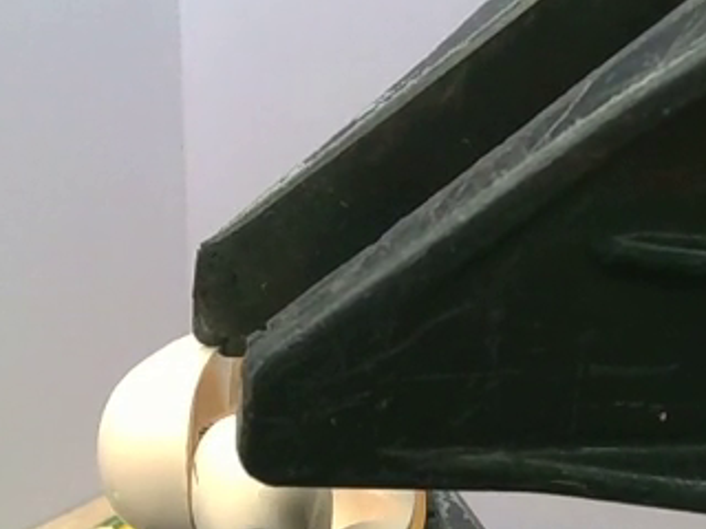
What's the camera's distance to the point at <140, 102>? Roughly 84.7 centimetres
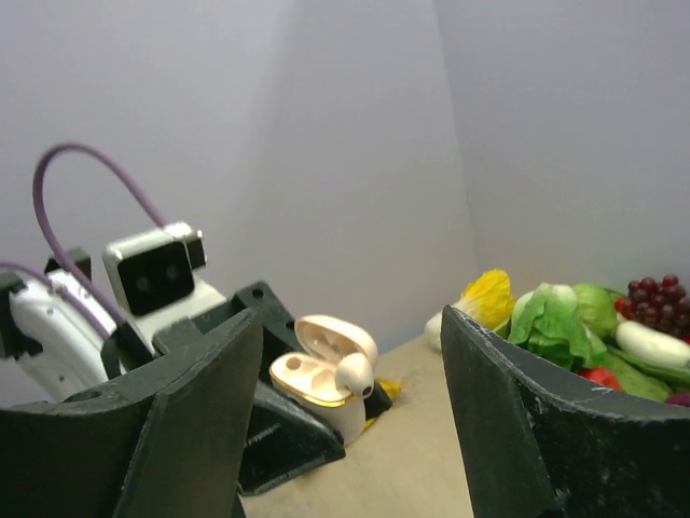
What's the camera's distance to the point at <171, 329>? Roughly 22.8 centimetres
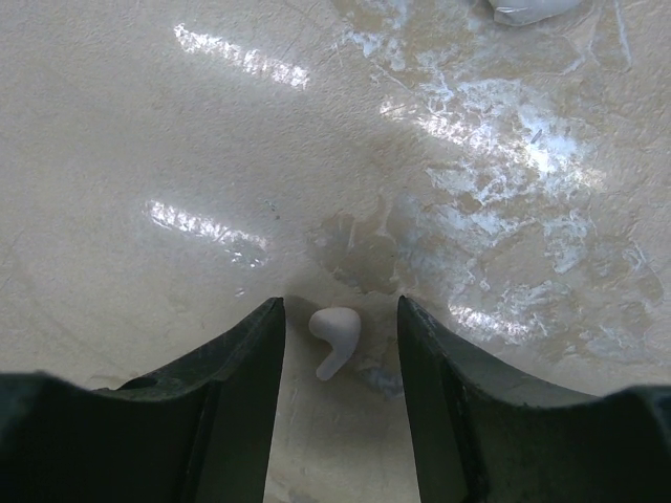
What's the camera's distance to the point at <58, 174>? Roughly 15.2 centimetres
